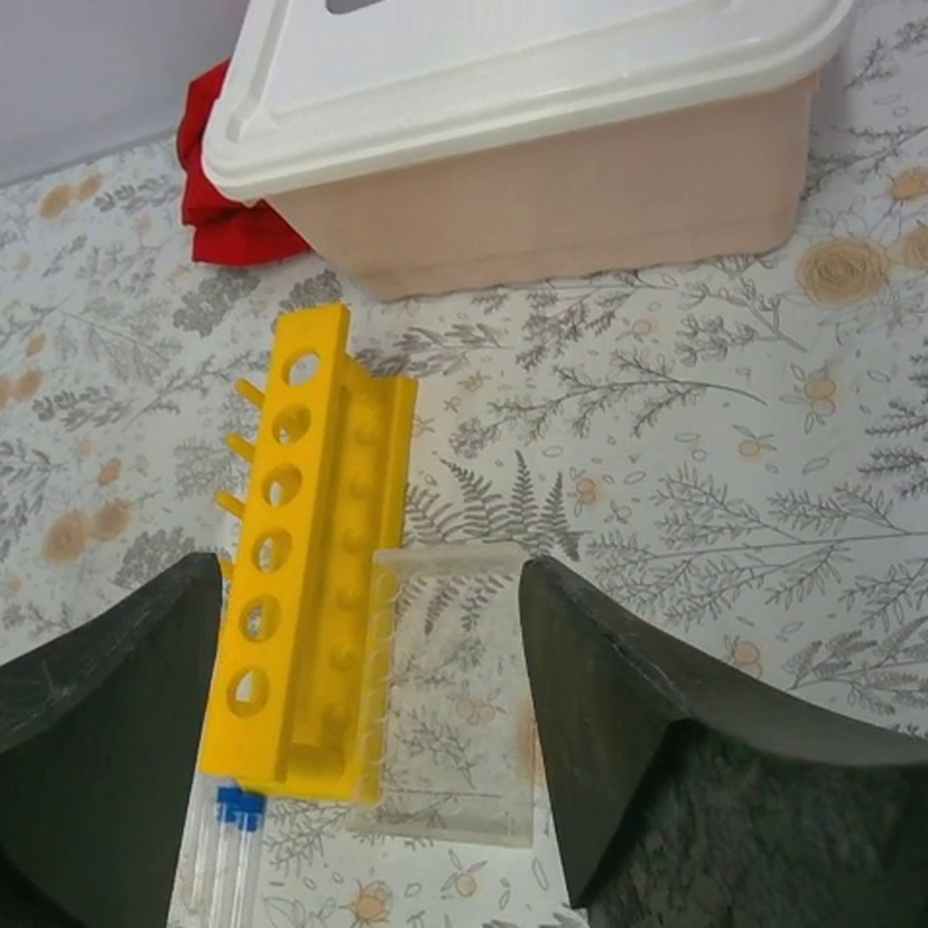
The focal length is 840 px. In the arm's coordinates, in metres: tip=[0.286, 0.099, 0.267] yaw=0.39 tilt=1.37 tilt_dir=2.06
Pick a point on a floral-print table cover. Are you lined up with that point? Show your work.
Floral-print table cover: at (834, 439)
Spot straight below the gripper: (649, 761)
Gap right in the image ≈ 0.102 m
Gap up in the image ≈ 0.132 m
Image right, in the arm's axes = (cos(yaw), sin(yaw)) = (cos(0.39), sin(0.39)) = (0.925, 0.380)
Image up, in the arm's axes = (-sin(yaw), cos(yaw)) = (-0.380, 0.925)
Move = gap right × image right + gap up × image up = 0.102 × (0.925, 0.380) + 0.132 × (-0.380, 0.925) = (0.044, 0.161) m
New position = tip + move = (0.286, 0.099) + (0.044, 0.161) = (0.330, 0.260) m
Length of the move = √(0.044² + 0.161²) = 0.167 m
Lined up (within 0.02 m)? 0.167 ≥ 0.02, so no
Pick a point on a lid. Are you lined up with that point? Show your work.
Lid: at (374, 86)
Spot straight below the gripper: (649, 761)
Gap right in the image ≈ -0.052 m
Gap up in the image ≈ 0.276 m
Image right, in the arm's axes = (cos(yaw), sin(yaw)) = (cos(0.39), sin(0.39)) = (0.925, 0.380)
Image up, in the arm's axes = (-sin(yaw), cos(yaw)) = (-0.380, 0.925)
Move = gap right × image right + gap up × image up = -0.052 × (0.925, 0.380) + 0.276 × (-0.380, 0.925) = (-0.153, 0.236) m
New position = tip + move = (0.286, 0.099) + (-0.153, 0.236) = (0.133, 0.335) m
Length of the move = √((-0.153)² + 0.236²) = 0.281 m
Lined up (within 0.02 m)? 0.281 ≥ 0.02, so no
